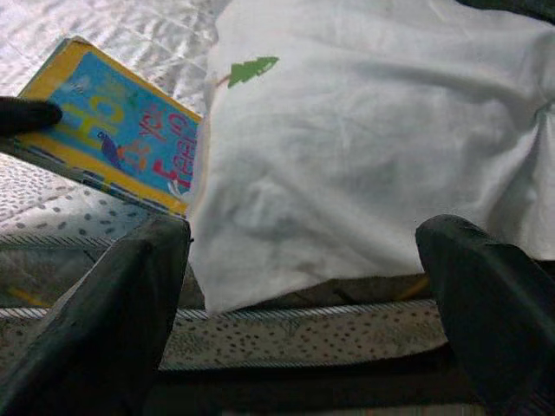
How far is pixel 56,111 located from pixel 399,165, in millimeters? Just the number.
269
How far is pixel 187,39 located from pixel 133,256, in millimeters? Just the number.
679
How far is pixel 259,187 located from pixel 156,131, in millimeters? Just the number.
154
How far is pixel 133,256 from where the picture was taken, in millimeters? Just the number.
69
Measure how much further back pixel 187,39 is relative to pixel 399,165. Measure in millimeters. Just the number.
393
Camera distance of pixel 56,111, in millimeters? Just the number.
279
